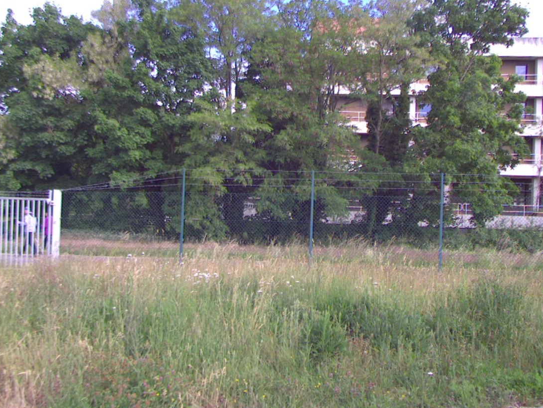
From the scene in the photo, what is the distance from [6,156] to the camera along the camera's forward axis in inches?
873

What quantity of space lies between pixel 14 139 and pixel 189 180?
831 centimetres

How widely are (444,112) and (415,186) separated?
160 inches

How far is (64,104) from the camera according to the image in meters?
24.5

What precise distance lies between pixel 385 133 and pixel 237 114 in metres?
10.6

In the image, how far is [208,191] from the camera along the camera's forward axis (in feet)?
71.0

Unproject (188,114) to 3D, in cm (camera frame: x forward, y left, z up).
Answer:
(2141, 360, 371)

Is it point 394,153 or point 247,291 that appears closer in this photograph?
point 247,291

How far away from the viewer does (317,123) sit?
65.7 ft

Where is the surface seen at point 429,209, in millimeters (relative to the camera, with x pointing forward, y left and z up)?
(25690, -8181, -283)

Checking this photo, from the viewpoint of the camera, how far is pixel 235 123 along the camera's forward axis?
19.7m

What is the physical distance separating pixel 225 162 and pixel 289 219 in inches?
198

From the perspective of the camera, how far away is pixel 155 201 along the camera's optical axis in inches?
1018

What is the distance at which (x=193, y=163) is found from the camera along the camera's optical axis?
21.0 metres

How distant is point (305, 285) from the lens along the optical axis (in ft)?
22.0

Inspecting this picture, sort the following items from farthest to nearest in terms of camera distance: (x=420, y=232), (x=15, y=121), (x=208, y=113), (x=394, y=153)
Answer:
(x=394, y=153) → (x=420, y=232) → (x=15, y=121) → (x=208, y=113)

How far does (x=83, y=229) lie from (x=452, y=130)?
18.4 m

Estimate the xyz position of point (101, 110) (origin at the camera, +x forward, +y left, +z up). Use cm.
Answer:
(2154, 740, 392)

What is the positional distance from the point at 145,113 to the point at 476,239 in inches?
651

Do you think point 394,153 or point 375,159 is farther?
point 394,153

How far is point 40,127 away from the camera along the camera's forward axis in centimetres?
2273

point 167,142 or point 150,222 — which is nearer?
point 167,142

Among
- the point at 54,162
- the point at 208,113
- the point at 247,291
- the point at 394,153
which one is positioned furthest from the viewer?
the point at 54,162
